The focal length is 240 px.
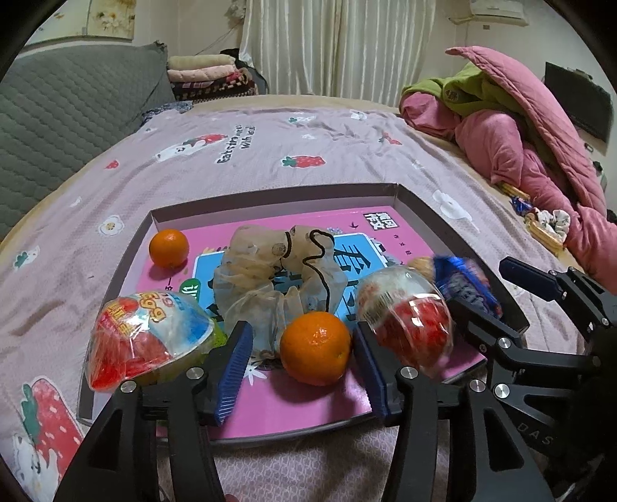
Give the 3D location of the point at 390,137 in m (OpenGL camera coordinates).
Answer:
(0.220, 0.327, -0.523)

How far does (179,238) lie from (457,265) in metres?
0.217

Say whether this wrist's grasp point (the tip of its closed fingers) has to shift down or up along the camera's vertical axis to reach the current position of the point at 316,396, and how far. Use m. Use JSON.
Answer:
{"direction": "down", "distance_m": 0.040}

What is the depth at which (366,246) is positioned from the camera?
22.2 centimetres

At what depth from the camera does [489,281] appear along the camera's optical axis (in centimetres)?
15.6

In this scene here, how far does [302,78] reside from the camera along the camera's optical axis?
2.004m

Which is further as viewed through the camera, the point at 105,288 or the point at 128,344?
the point at 105,288

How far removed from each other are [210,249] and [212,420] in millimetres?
181

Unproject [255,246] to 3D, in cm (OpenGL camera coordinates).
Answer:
(-3.1, 1.1, -14.5)

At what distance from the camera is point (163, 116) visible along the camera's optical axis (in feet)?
2.189

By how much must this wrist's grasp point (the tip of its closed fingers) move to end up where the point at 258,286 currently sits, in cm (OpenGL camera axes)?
(-2.9, 2.1, -1.7)

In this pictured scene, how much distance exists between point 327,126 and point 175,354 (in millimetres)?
624

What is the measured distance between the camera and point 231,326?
14.0 centimetres

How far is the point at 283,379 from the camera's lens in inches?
5.08

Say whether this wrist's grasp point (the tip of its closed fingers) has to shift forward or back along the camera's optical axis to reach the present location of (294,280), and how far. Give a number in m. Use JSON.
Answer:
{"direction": "forward", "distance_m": 0.021}

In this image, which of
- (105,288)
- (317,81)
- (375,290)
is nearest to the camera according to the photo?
(375,290)

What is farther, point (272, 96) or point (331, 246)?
point (272, 96)

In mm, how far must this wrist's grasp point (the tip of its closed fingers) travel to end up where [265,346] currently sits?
26

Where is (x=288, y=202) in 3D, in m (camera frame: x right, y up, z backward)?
(-0.018, 0.070, -0.259)

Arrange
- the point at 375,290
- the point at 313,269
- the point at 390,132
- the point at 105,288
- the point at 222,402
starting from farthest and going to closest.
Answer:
the point at 390,132 > the point at 105,288 > the point at 313,269 > the point at 375,290 > the point at 222,402

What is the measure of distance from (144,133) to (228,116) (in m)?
0.291

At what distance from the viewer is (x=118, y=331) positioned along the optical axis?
75 mm

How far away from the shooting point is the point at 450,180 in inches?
14.73

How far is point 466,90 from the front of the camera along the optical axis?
492 mm

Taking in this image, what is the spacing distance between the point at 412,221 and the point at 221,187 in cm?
25.8

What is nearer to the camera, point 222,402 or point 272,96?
point 222,402

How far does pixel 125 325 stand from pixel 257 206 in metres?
0.198
